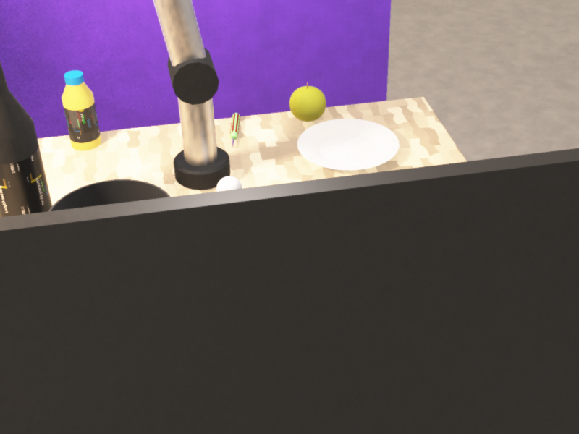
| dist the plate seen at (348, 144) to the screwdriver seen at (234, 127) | 0.20 m. |
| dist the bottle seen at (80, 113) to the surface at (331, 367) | 0.76 m. |
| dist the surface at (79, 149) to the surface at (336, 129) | 0.44 m. |
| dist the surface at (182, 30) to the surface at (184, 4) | 0.04 m. |
